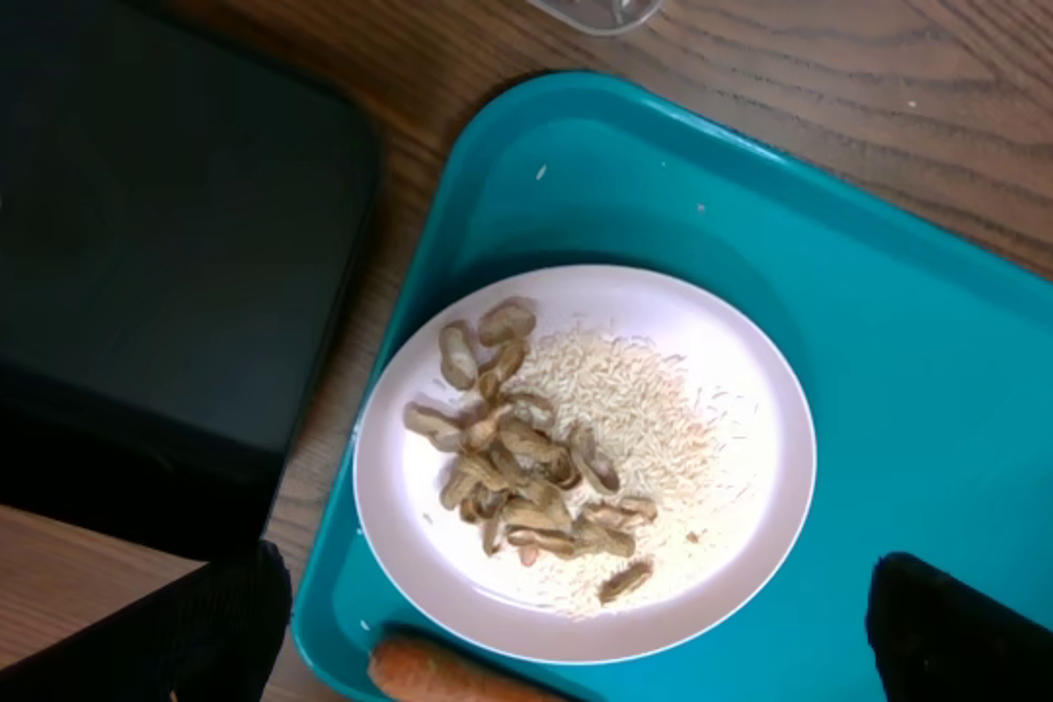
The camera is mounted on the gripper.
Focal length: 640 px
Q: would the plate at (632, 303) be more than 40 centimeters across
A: no
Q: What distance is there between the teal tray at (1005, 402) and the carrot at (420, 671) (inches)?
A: 11.4 inches
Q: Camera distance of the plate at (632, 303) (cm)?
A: 24.5 centimeters
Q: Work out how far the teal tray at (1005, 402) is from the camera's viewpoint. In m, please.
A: 0.274 meters
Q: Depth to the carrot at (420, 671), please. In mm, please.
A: 293 millimeters
